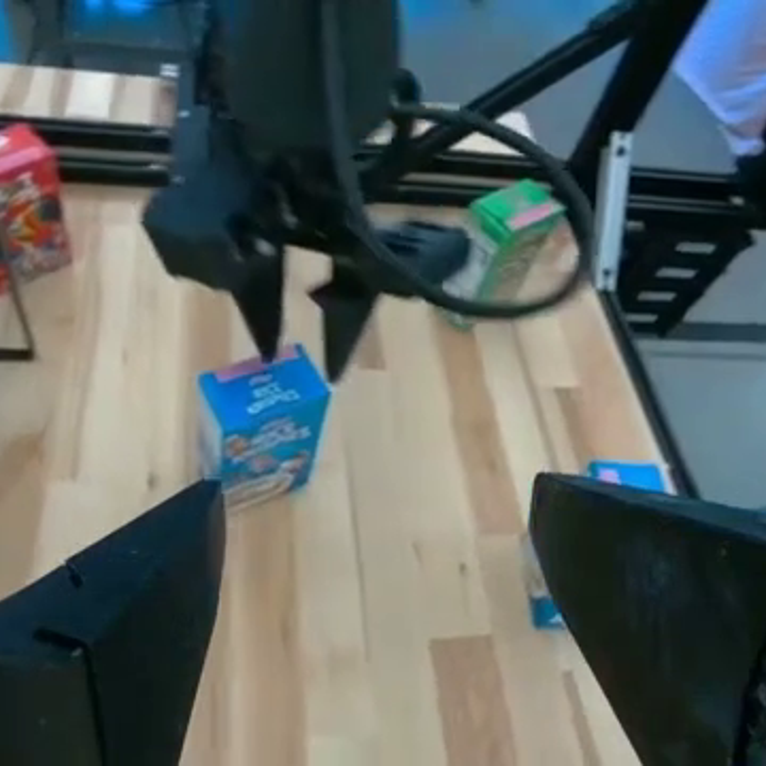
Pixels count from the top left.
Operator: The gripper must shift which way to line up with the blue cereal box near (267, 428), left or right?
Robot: Left, no doubt.
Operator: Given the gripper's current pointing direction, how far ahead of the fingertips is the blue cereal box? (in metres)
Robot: Looks like 0.291 m.
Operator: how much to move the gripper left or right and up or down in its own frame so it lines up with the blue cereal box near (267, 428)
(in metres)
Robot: Move 0.040 m left and 0.110 m down.
